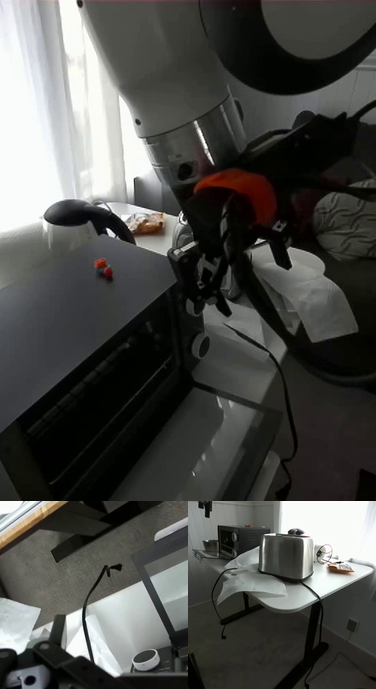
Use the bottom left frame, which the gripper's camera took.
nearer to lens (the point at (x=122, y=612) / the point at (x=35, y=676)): the point at (x=35, y=676)
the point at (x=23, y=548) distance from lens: 137.7 cm
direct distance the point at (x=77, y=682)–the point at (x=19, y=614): 48.8 cm
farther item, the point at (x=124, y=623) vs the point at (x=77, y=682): the point at (x=124, y=623)
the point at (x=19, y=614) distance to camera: 54.1 cm
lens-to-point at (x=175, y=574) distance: 40.3 cm
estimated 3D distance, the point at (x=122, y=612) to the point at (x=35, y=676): 34.8 cm
